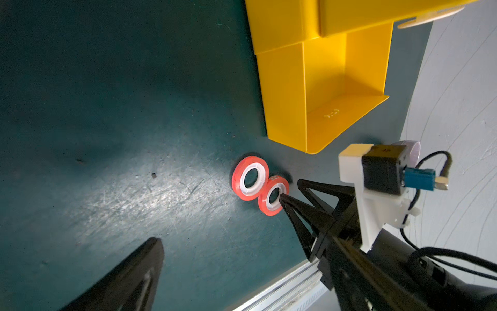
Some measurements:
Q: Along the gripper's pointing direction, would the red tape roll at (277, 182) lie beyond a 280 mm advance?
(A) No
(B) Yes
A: A
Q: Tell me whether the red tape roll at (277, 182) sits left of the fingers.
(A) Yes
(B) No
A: B
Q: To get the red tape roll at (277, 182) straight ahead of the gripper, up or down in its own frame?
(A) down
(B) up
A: A
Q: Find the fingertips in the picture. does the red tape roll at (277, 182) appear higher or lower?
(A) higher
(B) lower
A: A
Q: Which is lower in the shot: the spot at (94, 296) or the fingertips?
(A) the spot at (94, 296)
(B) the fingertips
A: A
